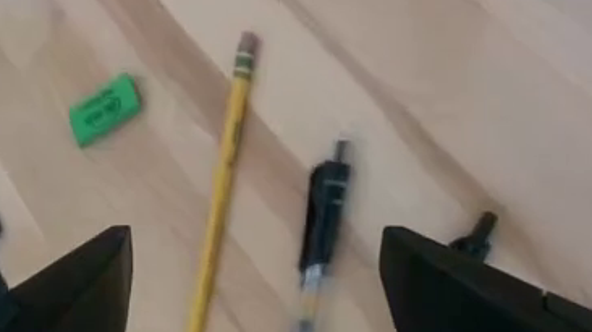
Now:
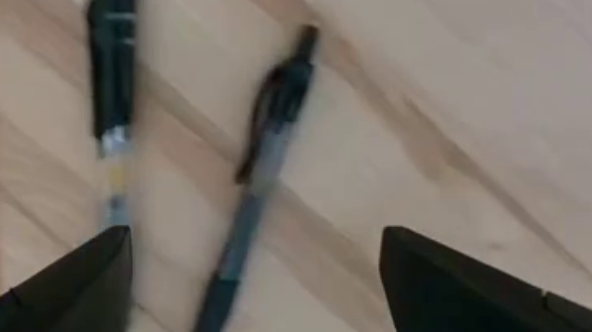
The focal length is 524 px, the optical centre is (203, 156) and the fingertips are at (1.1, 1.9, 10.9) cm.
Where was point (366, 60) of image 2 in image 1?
[540, 250]
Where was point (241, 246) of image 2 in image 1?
out of view
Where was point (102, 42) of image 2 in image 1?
[318, 200]
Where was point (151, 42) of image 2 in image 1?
[355, 206]
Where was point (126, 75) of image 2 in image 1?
[332, 226]
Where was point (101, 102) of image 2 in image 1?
[309, 244]
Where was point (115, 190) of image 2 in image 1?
[306, 315]
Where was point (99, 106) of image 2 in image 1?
[307, 246]
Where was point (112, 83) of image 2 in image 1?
[320, 230]
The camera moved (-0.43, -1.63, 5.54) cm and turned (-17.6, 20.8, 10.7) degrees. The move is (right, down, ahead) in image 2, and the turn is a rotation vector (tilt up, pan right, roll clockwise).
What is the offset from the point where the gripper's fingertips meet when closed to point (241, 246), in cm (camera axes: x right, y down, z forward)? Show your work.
Match in image 1: out of view, so can't triangulate
Depth by eye ~ 17.9 cm
Right of the camera = (x - centre x) * depth / focal length = (241 - 203) * 17.9 / 524 = 1.3 cm
Down from the camera = (y - centre y) * depth / focal length = (246 - 156) * 17.9 / 524 = 3.1 cm
From the fingertips = (right, down, depth) - fingertips = (1.3, 3.1, 17.9) - (1.1, 1.9, 10.9) = (0.2, 1.2, 7.0) cm
Between the fingers? no
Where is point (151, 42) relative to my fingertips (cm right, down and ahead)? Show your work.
Match in image 1: (355, 206)
Lens distortion: small
Corrected for the turn = (355, 206) rotated by (17.6, -20.8, -10.7) degrees = (153, 32)
Parallax in y = 32 - 42 = -10 px
Pixels from centre = 32 - 156 = -124 px
Depth = (focal length * move down - pixels from centre * move ahead) / parallax = (524 * (-1.63) - (-124) * 5.54) / (-10) = (-854.12 - (-686.96)) / (-10) = -167.16 / (-10) = 16.7 cm
Right of the camera = (x - centre x) * depth / focal length = (151 - 203) * 16.7 / 524 = -1.7 cm
Down from the camera = (y - centre y) * depth / focal length = (42 - 156) * 16.7 / 524 = -3.6 cm
From the fingertips = (right, down, depth) - fingertips = (-1.7, -3.6, 16.7) - (1.1, 1.9, 10.9) = (-2.8, -5.5, 5.8) cm
Between the fingers? no
